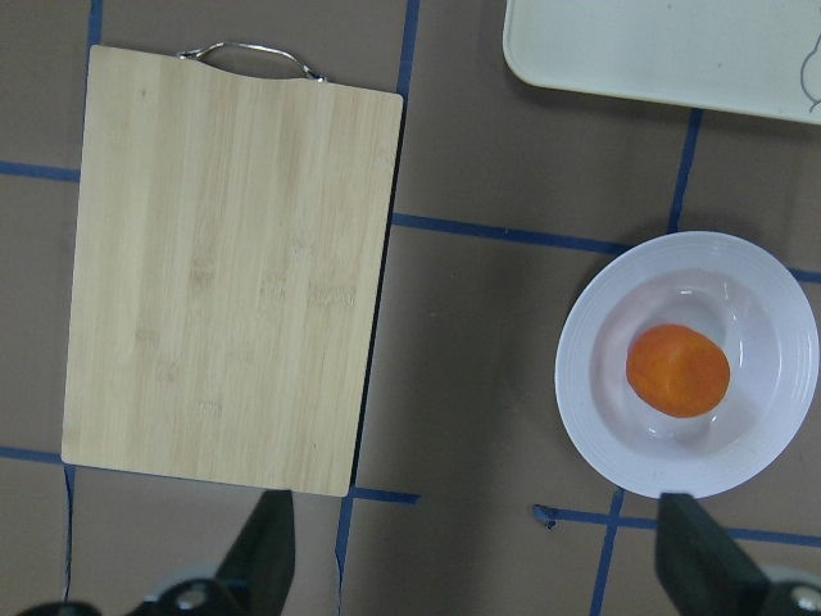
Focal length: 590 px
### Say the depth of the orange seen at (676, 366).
45.1 centimeters.

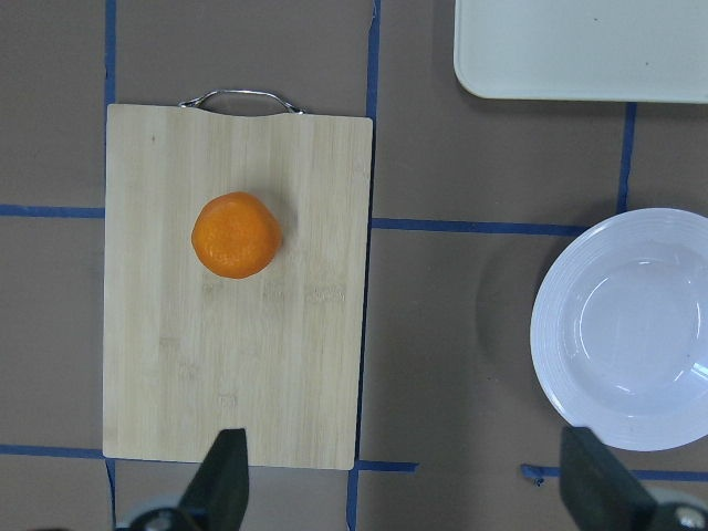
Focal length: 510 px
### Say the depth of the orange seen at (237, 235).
41.2 centimeters.

